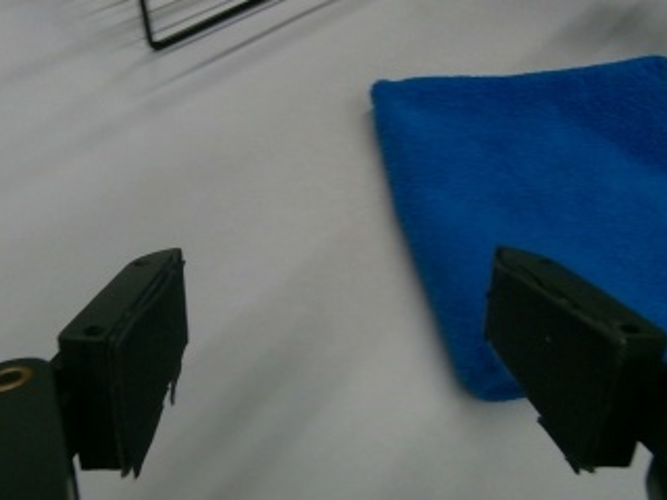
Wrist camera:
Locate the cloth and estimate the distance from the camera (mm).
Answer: (567, 196), 214 mm
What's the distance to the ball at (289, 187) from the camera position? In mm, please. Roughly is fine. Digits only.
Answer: no ball in this image
